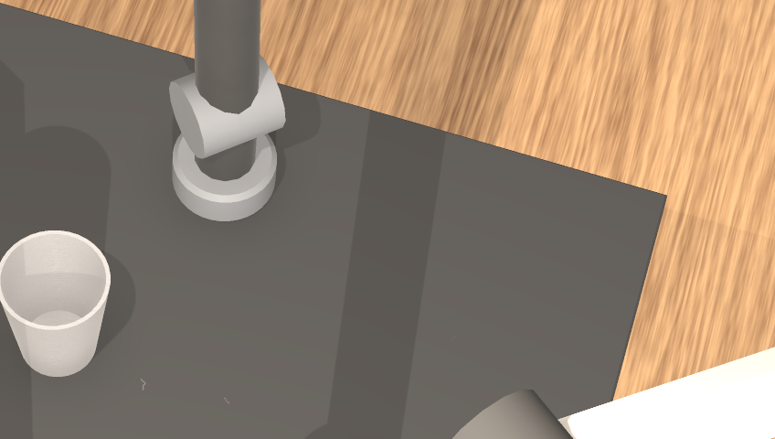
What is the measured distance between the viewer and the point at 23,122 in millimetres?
1787

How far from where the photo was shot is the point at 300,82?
110.88 inches

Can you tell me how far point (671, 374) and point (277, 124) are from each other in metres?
1.08

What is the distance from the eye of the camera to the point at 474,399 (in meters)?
1.70

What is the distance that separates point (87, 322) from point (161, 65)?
0.948ft

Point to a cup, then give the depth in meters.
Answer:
(55,296), 1.691 meters

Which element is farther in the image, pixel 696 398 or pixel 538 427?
pixel 696 398

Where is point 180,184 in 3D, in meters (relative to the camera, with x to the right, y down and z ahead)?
(-0.152, -0.026, 1.740)

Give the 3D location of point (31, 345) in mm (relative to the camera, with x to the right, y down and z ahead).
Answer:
(-246, 87, 1632)

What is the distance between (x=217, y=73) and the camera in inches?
63.82

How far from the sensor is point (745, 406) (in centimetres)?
118.4

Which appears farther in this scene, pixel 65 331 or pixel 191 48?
pixel 191 48

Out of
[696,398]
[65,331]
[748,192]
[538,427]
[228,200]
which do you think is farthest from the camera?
[748,192]

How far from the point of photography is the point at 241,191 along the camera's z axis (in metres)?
1.73

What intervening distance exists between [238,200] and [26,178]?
164mm

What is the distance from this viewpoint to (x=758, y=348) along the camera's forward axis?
8.808ft

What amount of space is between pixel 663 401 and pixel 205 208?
2.168ft

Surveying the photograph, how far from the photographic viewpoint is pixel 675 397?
1.15 metres
